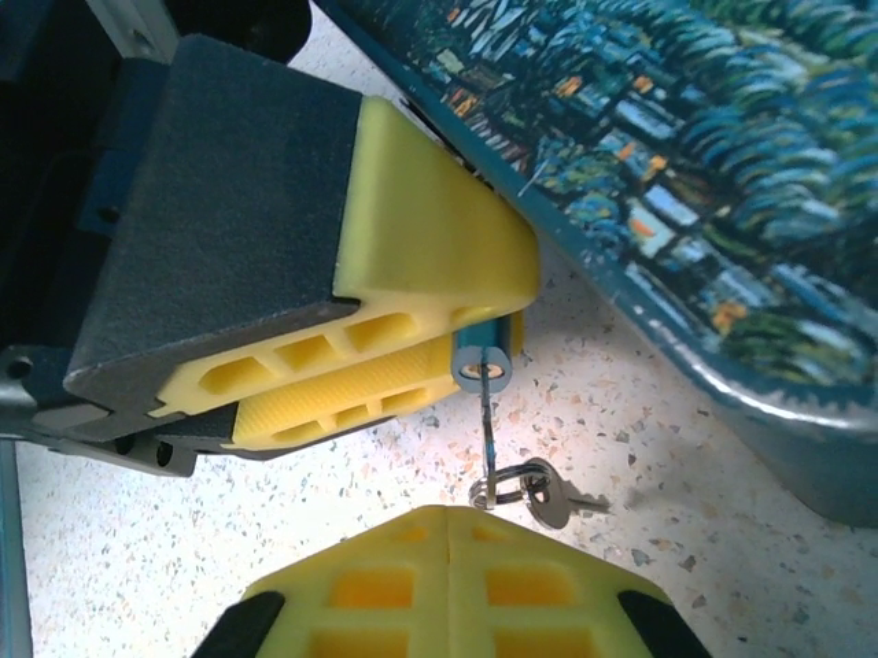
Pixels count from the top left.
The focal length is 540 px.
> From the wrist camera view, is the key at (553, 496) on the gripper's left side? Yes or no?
no
